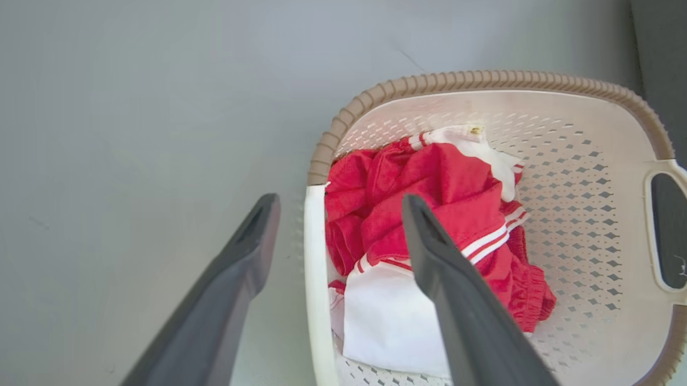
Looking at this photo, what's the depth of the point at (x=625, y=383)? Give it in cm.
19.7cm.
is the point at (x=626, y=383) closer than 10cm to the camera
No.
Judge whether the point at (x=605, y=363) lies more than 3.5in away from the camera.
Yes.
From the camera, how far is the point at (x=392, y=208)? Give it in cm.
22.1cm.
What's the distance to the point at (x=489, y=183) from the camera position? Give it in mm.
225mm.
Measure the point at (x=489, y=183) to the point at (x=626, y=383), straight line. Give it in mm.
156mm.
